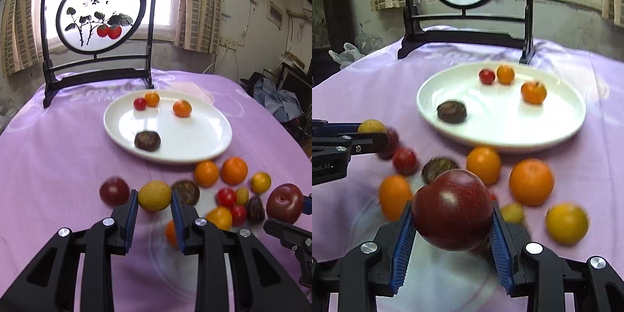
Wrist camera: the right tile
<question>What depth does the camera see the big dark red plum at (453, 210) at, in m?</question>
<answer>0.094 meters.</answer>
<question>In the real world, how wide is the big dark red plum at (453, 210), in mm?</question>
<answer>39 millimeters.</answer>
